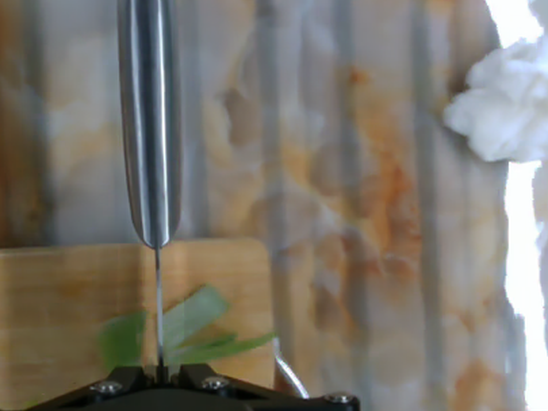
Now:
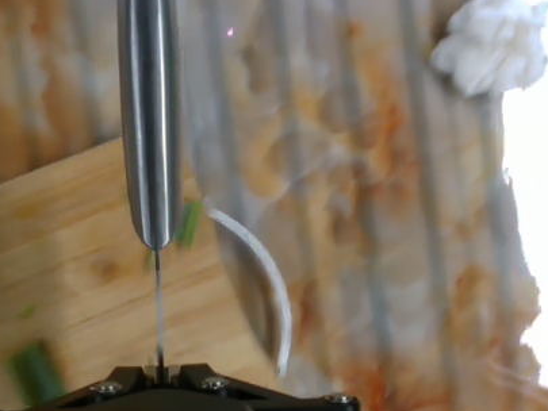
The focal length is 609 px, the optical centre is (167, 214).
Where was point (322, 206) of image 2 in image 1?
[308, 282]
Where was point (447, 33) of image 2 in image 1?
[466, 87]
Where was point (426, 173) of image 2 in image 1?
[432, 251]
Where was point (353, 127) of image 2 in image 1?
[349, 191]
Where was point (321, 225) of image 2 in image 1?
[305, 304]
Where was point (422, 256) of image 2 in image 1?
[423, 347]
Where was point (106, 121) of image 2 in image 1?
[58, 169]
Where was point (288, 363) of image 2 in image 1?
out of view
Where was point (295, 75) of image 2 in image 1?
[284, 127]
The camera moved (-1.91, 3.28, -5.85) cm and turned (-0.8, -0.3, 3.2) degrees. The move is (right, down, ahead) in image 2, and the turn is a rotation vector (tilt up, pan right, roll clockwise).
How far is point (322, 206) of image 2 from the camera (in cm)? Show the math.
Match in image 1: (308, 282)
Lens distortion: small
Without the rotation = (308, 282) rotated by (0.8, 0.3, -3.2) degrees = (315, 265)
Shift in y = 265 − 206 = 59 px
Pixels from centre = 265 − 214 = 51 px
Depth = (focal length × move down − pixels from centre × move ahead) ÷ shift = (609 × 3.28 − 51 × (-5.85)) ÷ 59 = (1997.52 − (-298.35)) ÷ 59 = 2295.87 ÷ 59 = 38.9 cm
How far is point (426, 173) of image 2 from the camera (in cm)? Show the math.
Match in image 1: (432, 251)
Lens distortion: small
Without the rotation = (432, 251) rotated by (0.8, 0.3, -3.2) degrees = (437, 228)
Shift in y = 228 − 173 = 55 px
Pixels from centre = 228 − 214 = 14 px
Depth = (focal length × move down − pixels from centre × move ahead) ÷ shift = (609 × 3.28 − 14 × (-5.85)) ÷ 55 = (1997.52 − (-81.9)) ÷ 55 = 2079.42 ÷ 55 = 37.8 cm
